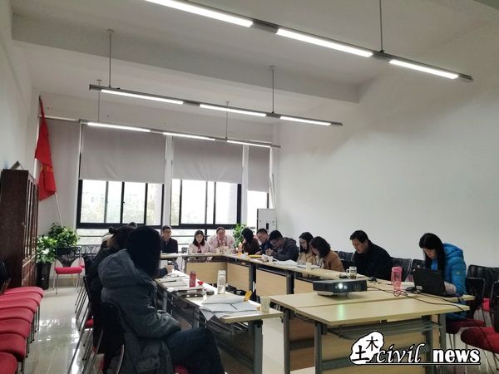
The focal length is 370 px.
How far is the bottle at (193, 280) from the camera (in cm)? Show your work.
Edge pixels: (192, 271), (192, 287)
Real span ≈ 15.1 cm
Apparent span = 287 - 271 = 16 px
Distance from the camera = focal length × real span / apparent span = 370 × 15.1 / 16 = 349.2 cm
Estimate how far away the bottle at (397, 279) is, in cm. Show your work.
Edge pixels: (396, 266), (395, 291)
Real span ≈ 21.8 cm
Apparent span = √((396 - 395)² + (291 - 266)²) = 25 px
Distance from the camera = focal length × real span / apparent span = 370 × 21.8 / 25 = 322.6 cm
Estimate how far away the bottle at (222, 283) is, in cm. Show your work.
Edge pixels: (221, 269), (221, 293)
Real span ≈ 21.3 cm
Apparent span = 293 - 269 = 24 px
Distance from the camera = focal length × real span / apparent span = 370 × 21.3 / 24 = 328.4 cm
